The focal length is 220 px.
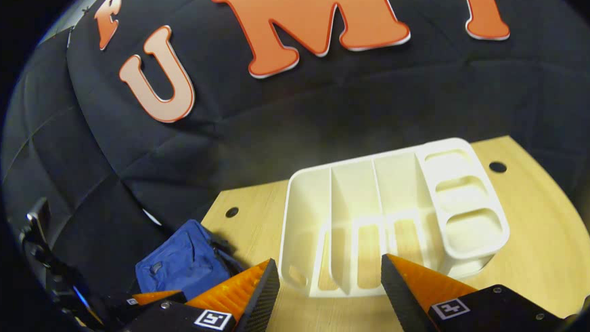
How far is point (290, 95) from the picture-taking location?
0.413m

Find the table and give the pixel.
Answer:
(546, 238)

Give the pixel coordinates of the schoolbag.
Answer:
(184, 262)

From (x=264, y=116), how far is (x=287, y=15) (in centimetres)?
25.0

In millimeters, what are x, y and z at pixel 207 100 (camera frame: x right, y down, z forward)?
(-208, -172, 461)

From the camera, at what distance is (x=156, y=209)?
2.528 feet

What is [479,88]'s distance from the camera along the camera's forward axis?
0.946 ft

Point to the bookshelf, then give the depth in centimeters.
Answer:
(390, 218), 40.5 centimeters

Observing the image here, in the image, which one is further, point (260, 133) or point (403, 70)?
point (260, 133)

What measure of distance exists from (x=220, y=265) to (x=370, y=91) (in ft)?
1.564

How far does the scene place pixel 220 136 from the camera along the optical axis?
0.537 m

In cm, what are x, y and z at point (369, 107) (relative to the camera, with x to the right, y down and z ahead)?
(14.5, -13.2, 39.7)

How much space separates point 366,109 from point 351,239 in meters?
0.302

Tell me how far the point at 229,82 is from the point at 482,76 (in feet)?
1.694

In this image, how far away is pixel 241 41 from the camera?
0.339 m

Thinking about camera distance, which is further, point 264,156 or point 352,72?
point 264,156

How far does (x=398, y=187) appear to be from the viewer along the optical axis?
355 mm

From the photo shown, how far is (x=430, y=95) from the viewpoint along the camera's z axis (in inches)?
13.40

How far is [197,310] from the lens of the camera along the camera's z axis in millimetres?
67

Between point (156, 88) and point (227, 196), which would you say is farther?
point (227, 196)
